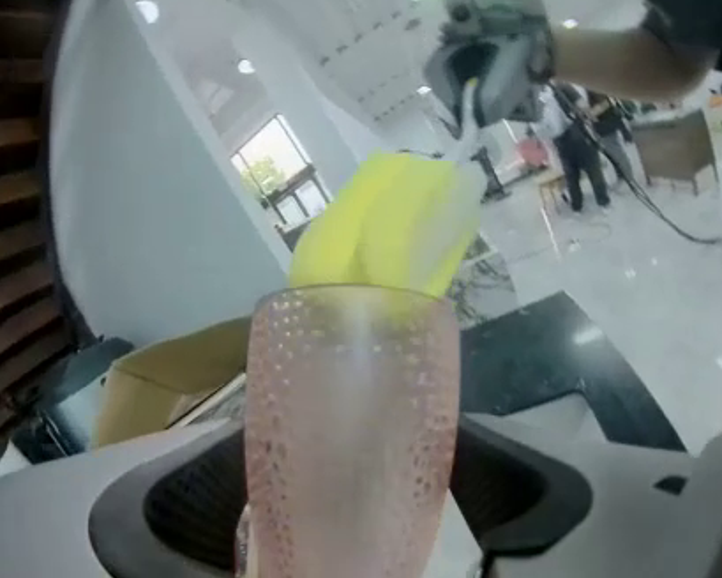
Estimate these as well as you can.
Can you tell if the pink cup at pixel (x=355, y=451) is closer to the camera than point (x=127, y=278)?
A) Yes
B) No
A
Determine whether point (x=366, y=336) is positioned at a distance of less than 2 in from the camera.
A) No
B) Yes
A
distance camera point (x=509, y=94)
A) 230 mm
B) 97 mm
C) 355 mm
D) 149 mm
D
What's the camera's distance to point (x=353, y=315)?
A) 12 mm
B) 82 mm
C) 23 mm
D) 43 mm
B
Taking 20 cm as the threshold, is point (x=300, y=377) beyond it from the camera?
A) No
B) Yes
A
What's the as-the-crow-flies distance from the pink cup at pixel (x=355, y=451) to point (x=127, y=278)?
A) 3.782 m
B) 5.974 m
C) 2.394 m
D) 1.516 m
D
